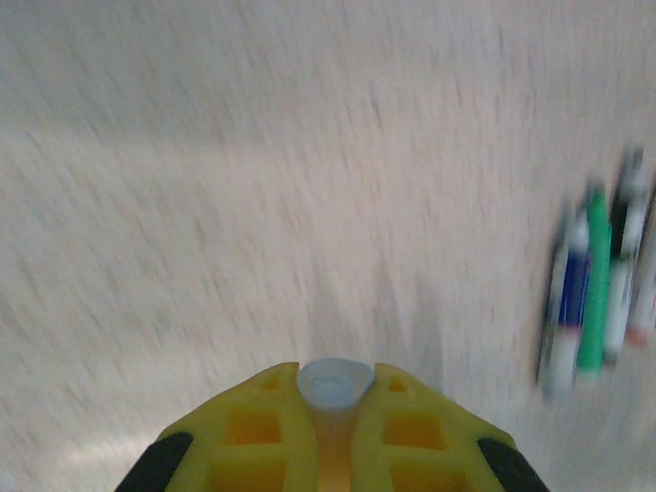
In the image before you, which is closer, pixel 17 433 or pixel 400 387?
pixel 400 387

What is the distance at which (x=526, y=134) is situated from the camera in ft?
0.71

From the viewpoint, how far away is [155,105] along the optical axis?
0.498ft

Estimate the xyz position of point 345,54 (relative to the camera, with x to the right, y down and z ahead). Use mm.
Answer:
(8, -84, 175)

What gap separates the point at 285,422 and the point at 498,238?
187mm

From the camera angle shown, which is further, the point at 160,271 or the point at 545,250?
the point at 545,250

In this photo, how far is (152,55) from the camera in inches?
5.86

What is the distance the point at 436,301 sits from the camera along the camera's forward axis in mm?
213

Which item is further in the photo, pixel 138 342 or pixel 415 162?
pixel 415 162

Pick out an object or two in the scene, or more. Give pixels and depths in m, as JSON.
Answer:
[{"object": "small white pen cap", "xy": [335, 380], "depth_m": 0.081}]

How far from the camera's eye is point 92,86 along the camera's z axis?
14.4 cm

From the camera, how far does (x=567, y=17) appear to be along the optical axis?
214mm

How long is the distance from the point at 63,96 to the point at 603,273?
28.3cm

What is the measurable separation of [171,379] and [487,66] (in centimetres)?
21.2

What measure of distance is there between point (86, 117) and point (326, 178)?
0.316ft

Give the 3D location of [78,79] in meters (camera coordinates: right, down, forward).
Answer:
(-0.090, -0.060, 0.142)

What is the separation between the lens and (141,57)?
0.485 ft

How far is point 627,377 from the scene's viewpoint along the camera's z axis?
284mm
